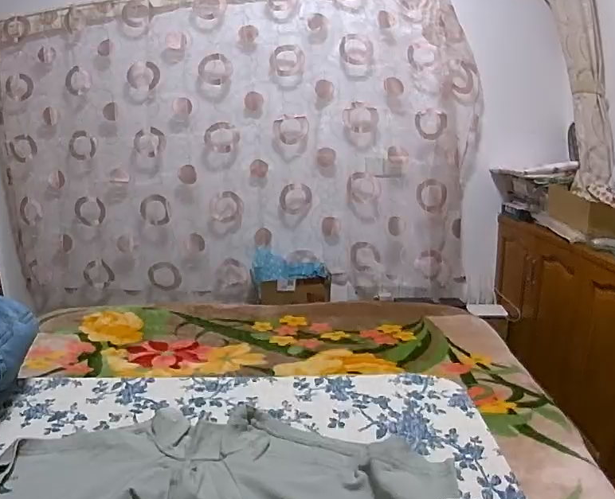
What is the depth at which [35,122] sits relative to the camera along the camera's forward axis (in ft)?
6.922

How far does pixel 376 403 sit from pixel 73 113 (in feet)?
7.108

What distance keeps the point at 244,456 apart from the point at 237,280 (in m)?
1.905

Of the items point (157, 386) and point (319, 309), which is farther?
point (319, 309)

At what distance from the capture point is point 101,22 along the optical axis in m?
2.062

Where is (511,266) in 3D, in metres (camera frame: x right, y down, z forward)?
(0.955, 0.035, 2.179)

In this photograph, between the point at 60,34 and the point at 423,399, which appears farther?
the point at 60,34

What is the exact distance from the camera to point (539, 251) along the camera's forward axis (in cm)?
191.1

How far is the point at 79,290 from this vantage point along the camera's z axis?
225.2 cm

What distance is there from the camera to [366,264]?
2283 millimetres

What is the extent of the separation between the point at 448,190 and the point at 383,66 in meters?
0.631

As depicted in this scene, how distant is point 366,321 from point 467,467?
1.124 metres

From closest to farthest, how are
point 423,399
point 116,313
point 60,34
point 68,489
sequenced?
1. point 68,489
2. point 423,399
3. point 116,313
4. point 60,34

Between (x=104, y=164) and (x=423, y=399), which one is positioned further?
(x=104, y=164)

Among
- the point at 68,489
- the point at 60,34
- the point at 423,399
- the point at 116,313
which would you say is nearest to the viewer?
the point at 68,489

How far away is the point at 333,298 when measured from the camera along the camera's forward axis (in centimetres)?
227.8

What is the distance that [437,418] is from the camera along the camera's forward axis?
459 mm

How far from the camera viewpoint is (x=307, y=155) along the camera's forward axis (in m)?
2.211

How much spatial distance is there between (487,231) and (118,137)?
1.787 meters

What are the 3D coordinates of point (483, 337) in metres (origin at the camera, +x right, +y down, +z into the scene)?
(0.532, 0.238, 1.399)

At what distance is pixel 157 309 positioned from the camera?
1527mm

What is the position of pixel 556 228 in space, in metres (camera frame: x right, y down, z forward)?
(1.003, -0.133, 1.811)

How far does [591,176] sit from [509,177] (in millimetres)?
425
